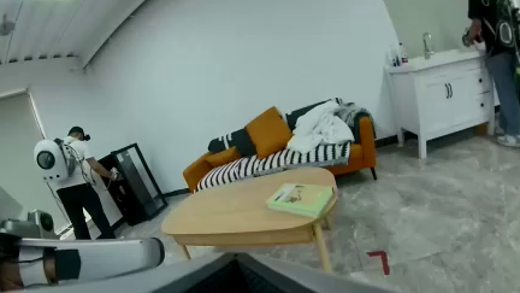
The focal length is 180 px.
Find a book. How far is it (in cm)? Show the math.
Position in the image: (302, 200)
Edge pixels: (267, 200), (332, 203)
Span in the image = √((332 − 267)² + (203 − 200)²) = 65 px
Real span ≈ 26.0 cm
Distance = focal length × real span / span in the image = 180 × 26.0 / 65 = 72.0 cm
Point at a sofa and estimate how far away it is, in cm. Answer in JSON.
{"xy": [269, 130], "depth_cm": 169.5}
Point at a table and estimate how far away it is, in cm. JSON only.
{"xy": [225, 218], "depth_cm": 82.4}
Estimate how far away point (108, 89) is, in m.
2.57
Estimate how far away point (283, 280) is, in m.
0.07
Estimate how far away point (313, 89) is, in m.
1.69
